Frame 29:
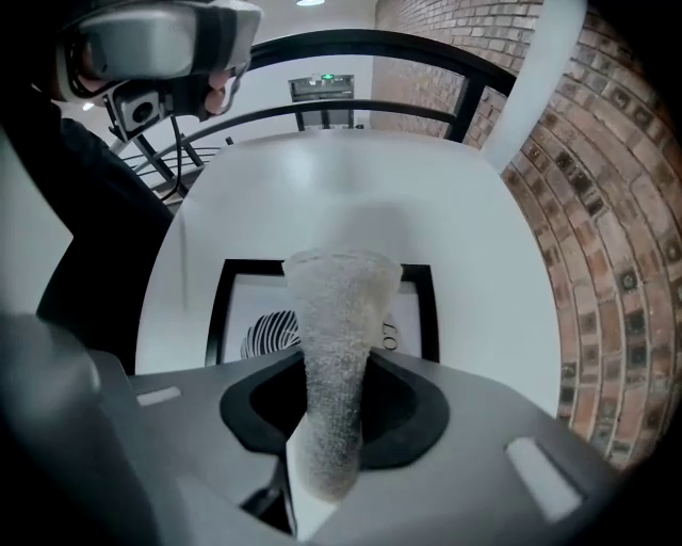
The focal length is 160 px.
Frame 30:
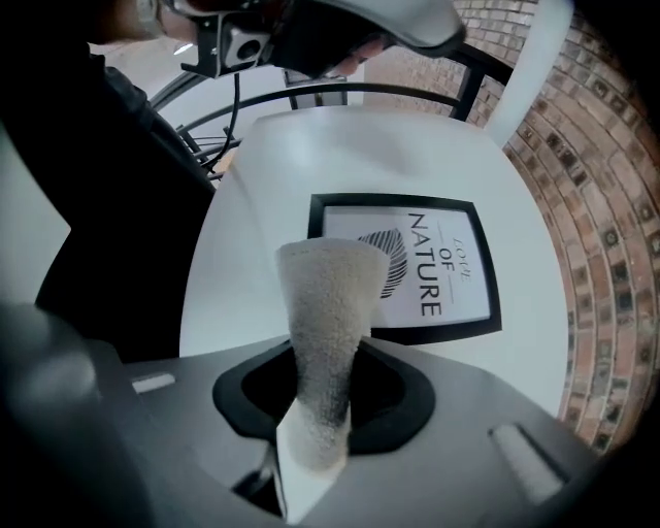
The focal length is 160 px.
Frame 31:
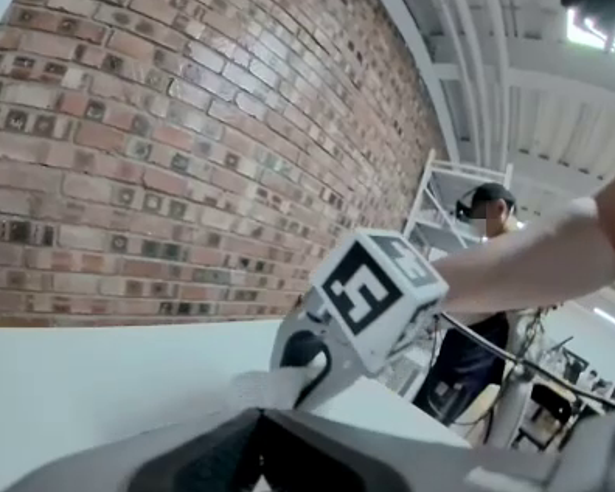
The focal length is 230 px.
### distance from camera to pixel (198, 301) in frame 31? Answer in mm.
672 mm

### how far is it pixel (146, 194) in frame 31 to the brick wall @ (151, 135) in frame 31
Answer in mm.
148 mm

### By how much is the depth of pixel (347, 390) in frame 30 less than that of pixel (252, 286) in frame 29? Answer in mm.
65 mm

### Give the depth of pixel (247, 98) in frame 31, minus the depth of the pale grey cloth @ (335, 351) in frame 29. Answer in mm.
569 mm

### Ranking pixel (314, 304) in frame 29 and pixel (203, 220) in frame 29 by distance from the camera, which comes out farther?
pixel (203, 220) in frame 29

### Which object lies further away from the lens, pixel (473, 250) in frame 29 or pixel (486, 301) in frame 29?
pixel (473, 250) in frame 29

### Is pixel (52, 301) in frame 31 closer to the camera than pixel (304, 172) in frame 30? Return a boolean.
false

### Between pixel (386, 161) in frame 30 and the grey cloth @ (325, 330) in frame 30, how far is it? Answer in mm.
222 mm

